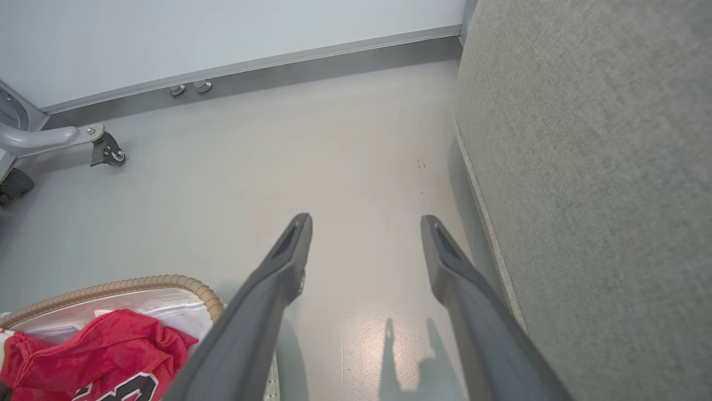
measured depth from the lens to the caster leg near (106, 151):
22 inches
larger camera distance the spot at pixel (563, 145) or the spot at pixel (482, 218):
the spot at pixel (482, 218)
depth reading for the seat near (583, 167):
5 inches
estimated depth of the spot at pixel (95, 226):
20 inches
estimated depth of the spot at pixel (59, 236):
20 inches
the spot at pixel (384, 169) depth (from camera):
19 inches
